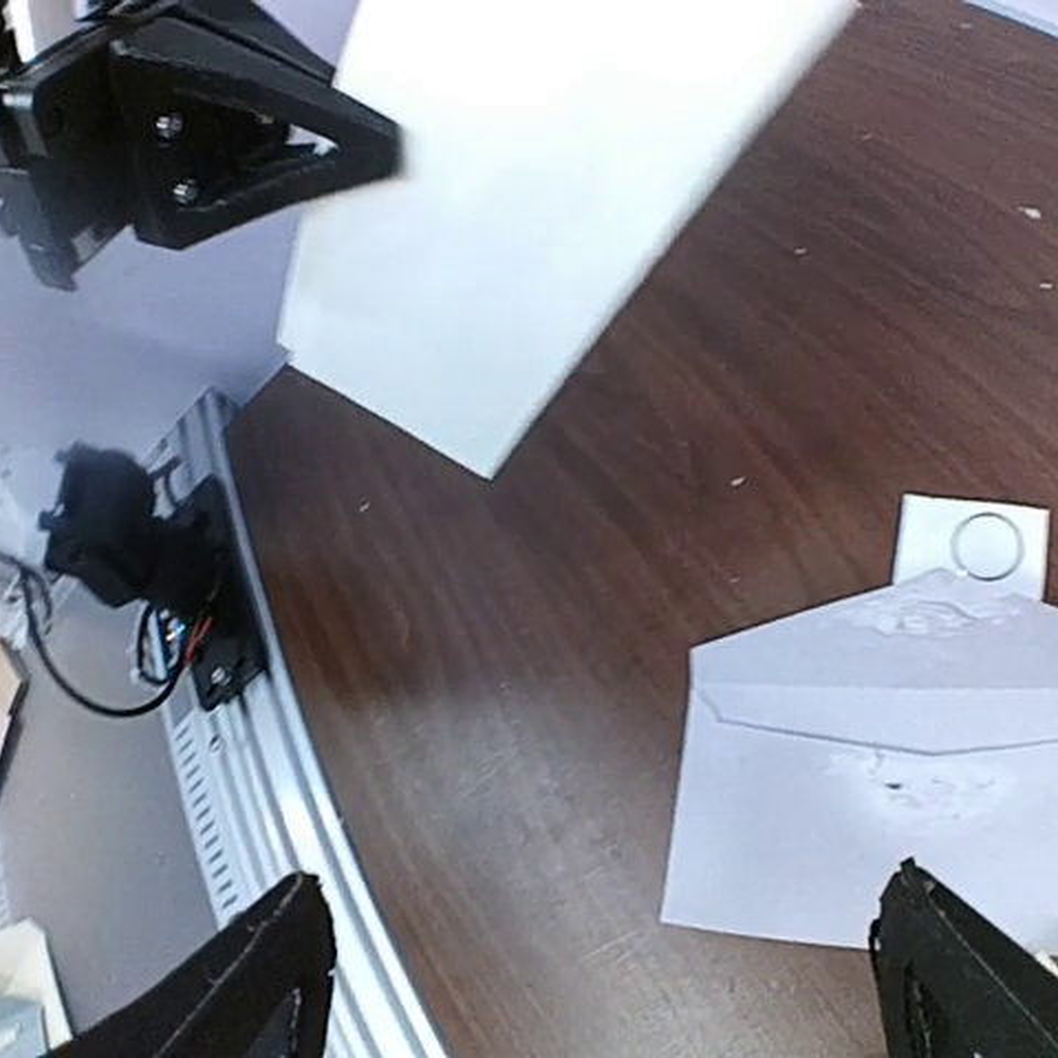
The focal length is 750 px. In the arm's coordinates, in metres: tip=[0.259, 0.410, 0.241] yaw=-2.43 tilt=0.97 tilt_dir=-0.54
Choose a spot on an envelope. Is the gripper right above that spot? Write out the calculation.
Envelope: pixel (962, 726)
Where the gripper would land: (831, 888)
Error right in the image ≈ 0.062 m
Error up in the image ≈ 0.059 m
Image right, in the arm's axes = (cos(yaw), sin(yaw)) = (cos(-2.43), sin(-2.43)) = (-0.757, -0.653)
Image up, in the arm's axes = (-sin(yaw), cos(yaw)) = (0.653, -0.757)
Move = error right × image right + error up × image up = 0.062 × (-0.757, -0.653) + 0.059 × (0.653, -0.757) = (-0.008, -0.085) m
New position = tip + move = (0.259, 0.410) + (-0.008, -0.085) = (0.251, 0.325) m
Length of the move = √((-0.008)² + (-0.085)²) = 0.085 m
Lined up (within 0.02 m)? 0.085 ≥ 0.02, so no
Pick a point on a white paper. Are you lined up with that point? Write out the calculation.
White paper: pixel (990, 541)
Where the gripper would land: (831, 888)
Error right in the image ≈ 0.090 m
Error up in the image ≈ 0.138 m
Image right, in the arm's axes = (cos(yaw), sin(yaw)) = (cos(-2.43), sin(-2.43)) = (-0.757, -0.653)
Image up, in the arm's axes = (-sin(yaw), cos(yaw)) = (0.653, -0.757)
Move = error right × image right + error up × image up = 0.090 × (-0.757, -0.653) + 0.138 × (0.653, -0.757) = (0.022, -0.163) m
New position = tip + move = (0.259, 0.410) + (0.022, -0.163) = (0.281, 0.247) m
Length of the move = √(0.022² + (-0.163)²) = 0.164 m
Lined up (within 0.02 m)? 0.164 ≥ 0.02, so no
